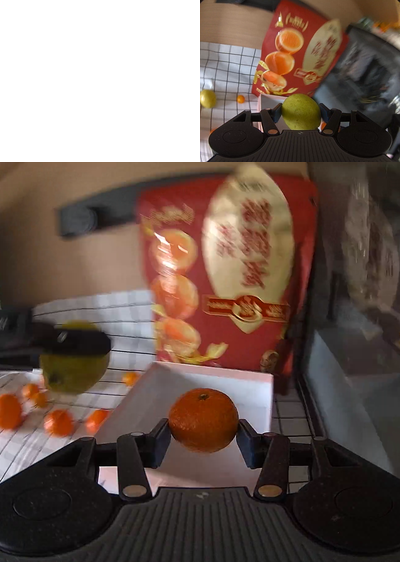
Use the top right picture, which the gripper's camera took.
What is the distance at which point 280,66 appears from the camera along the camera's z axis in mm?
274

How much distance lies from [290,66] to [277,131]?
0.765 ft

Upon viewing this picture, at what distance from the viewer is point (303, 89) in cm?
34.2

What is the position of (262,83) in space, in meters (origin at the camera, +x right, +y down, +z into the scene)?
(-0.131, 0.004, 0.307)

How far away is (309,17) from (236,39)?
0.805 ft

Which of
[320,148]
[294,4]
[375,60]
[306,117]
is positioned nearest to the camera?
[320,148]

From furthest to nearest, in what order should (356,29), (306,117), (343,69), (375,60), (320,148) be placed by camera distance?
(343,69), (356,29), (375,60), (306,117), (320,148)

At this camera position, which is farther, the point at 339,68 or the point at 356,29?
the point at 339,68

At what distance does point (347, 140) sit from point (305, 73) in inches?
10.51

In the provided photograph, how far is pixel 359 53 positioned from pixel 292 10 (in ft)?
0.898

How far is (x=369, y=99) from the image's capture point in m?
0.274

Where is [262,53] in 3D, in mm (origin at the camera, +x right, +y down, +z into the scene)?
(-115, -87, 260)

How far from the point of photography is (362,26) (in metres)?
0.268

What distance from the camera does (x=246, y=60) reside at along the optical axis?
299 mm

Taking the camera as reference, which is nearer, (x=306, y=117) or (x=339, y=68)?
(x=306, y=117)

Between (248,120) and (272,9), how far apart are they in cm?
30.2

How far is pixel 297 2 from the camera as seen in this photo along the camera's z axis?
223mm

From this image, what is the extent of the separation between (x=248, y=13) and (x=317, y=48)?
0.841 feet

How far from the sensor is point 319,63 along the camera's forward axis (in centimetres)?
30.2

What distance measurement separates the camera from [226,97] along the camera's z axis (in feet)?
0.836

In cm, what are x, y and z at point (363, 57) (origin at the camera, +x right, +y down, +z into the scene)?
(22.9, -9.1, 27.0)

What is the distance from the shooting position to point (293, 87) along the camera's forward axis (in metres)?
0.321

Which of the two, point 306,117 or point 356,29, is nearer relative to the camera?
point 306,117
